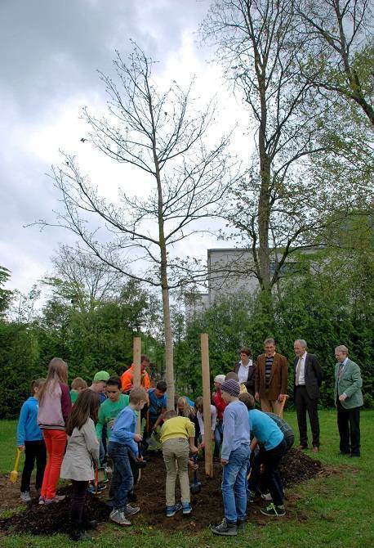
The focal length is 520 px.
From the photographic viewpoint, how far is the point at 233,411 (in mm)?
5582

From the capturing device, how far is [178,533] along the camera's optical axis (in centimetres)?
534

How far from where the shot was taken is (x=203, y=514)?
19.2 feet

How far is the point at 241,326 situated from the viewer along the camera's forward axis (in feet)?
47.6

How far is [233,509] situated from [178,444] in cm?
91

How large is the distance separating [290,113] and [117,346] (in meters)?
9.61

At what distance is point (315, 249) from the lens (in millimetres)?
18297

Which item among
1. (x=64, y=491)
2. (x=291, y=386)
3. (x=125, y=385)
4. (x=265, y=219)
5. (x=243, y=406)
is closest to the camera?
(x=243, y=406)

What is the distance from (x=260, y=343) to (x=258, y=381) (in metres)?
5.21

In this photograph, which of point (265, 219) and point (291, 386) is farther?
point (265, 219)

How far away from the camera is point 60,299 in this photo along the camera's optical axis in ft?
96.7

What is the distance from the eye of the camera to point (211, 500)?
6.24m

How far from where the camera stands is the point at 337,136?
15227mm

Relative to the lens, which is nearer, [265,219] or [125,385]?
[125,385]

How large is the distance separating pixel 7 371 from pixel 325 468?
33.1ft

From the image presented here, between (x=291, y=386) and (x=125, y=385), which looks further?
(x=291, y=386)

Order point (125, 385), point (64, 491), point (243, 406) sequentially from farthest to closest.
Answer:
1. point (125, 385)
2. point (64, 491)
3. point (243, 406)

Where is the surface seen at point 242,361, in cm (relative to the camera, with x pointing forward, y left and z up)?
(957, -101, -161)

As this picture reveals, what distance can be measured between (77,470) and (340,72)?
14.1 meters

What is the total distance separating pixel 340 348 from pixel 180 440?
3.97m

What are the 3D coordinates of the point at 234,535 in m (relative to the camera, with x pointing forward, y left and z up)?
(5.25, -0.48, -2.63)

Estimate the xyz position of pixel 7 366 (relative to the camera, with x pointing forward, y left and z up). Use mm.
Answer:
(14844, 5110, -2642)

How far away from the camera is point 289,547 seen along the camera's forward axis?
4.95 metres
